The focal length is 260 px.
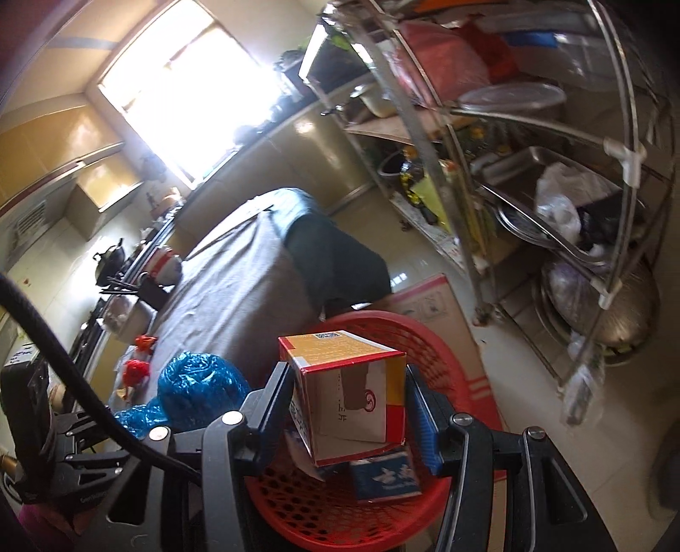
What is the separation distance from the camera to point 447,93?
0.299 metres

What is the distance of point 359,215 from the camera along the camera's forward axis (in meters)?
1.553

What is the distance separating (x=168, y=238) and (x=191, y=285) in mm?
1160

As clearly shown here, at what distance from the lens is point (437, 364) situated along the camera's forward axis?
0.710ft

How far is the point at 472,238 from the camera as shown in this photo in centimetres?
57.0

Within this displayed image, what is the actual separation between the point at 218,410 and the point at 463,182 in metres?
0.500

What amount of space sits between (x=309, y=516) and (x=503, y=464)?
0.223 metres

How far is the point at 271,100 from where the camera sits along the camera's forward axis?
144.1 centimetres

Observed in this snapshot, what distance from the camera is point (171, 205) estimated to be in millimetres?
1678

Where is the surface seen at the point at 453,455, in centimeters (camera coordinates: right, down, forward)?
(3.4, 4.8, 6.5)

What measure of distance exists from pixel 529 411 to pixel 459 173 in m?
0.559

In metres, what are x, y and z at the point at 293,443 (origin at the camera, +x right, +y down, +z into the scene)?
(-0.059, 0.166, 0.263)

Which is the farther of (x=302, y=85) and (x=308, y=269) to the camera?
(x=302, y=85)

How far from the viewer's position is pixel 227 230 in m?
0.658

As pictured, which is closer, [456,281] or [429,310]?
[429,310]

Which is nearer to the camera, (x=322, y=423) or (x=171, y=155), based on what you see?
(x=322, y=423)

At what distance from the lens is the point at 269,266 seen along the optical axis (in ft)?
1.051
